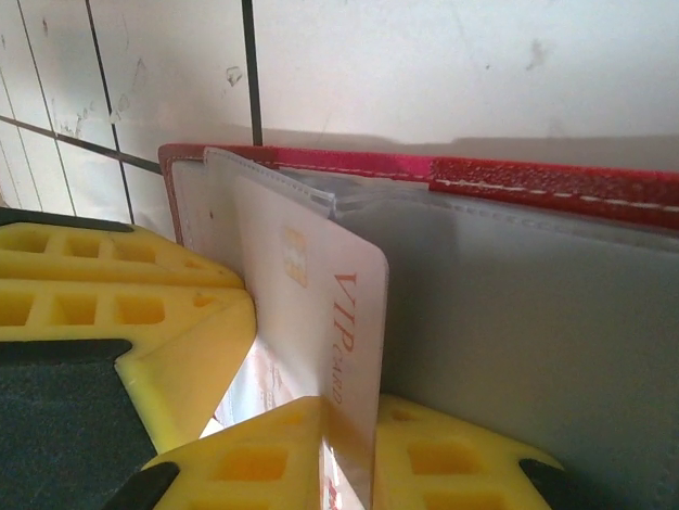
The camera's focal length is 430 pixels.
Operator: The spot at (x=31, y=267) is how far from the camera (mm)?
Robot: Along the camera's viewing axis, the spot at (x=31, y=267) is 92 mm out.
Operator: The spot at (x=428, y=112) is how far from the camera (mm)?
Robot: Along the camera's viewing axis, the spot at (x=428, y=112) is 68 mm out.
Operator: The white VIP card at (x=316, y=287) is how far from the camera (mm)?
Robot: Along the camera's viewing axis, the white VIP card at (x=316, y=287) is 80 mm out.
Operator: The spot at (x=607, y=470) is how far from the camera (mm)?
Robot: Along the camera's viewing axis, the spot at (x=607, y=470) is 59 mm out.
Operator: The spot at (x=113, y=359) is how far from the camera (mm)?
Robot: Along the camera's viewing axis, the spot at (x=113, y=359) is 75 mm out.
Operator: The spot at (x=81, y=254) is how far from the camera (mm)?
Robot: Along the camera's viewing axis, the spot at (x=81, y=254) is 107 mm out.
